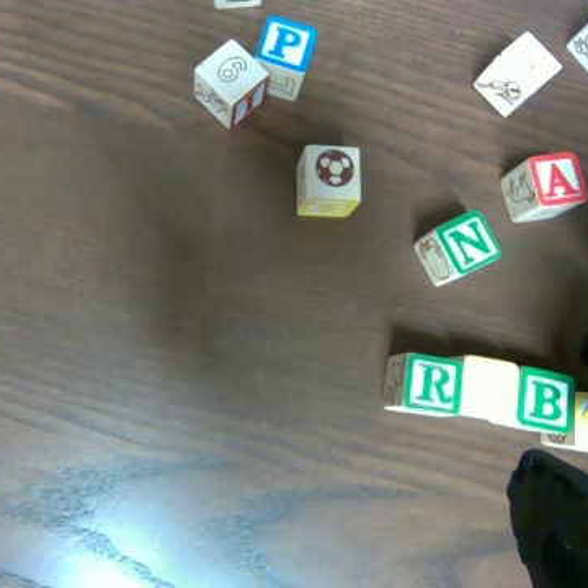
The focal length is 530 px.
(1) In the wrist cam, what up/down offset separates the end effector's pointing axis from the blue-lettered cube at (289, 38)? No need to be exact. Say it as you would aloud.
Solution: Seven centimetres up.
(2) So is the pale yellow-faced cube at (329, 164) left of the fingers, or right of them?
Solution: Right.
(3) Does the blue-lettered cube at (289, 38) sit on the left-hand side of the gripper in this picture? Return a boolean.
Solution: False
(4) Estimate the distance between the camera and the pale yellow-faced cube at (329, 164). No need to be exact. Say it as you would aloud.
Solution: Twenty-eight centimetres.
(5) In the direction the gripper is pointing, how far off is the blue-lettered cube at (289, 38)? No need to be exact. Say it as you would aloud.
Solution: Twenty-six centimetres.
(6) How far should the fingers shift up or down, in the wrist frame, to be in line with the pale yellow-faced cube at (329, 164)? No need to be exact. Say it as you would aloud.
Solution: One centimetre up.
